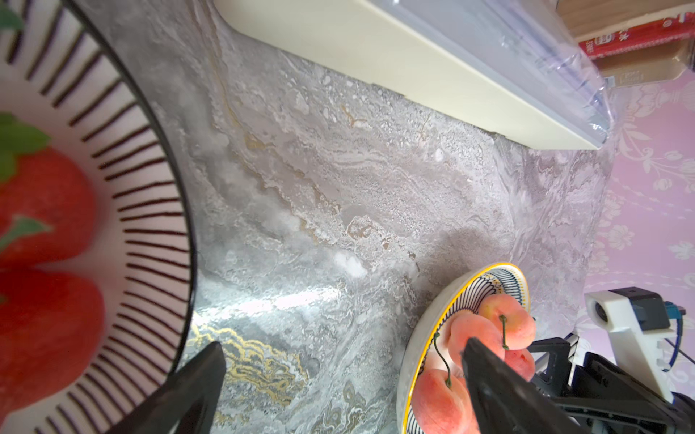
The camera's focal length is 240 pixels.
Please tell me how far I should go up or down in the end effector's frame to center on the plate at pixel [68, 88]. Use mm. Answer: up: 87
What's the sideways correction so the jaws line up with the plate at pixel [68, 88]? Use mm. Answer: left: 81
How far must the jaws travel forward to reach the level of the plate at pixel [68, 88]? Use mm. Answer: 17
